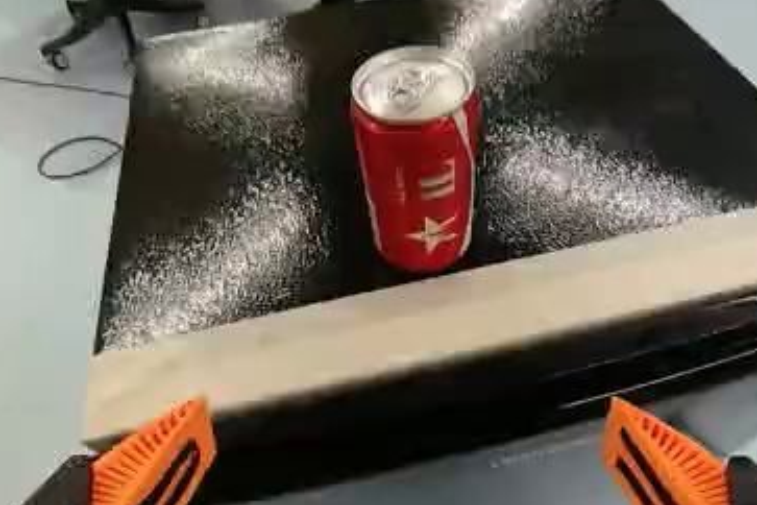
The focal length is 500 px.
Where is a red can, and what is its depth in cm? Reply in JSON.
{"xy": [413, 94], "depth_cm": 21.7}
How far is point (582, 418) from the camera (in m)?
0.270
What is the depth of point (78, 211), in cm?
146.4
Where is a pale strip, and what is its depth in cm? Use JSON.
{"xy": [422, 324], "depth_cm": 27.3}
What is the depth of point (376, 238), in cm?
29.7
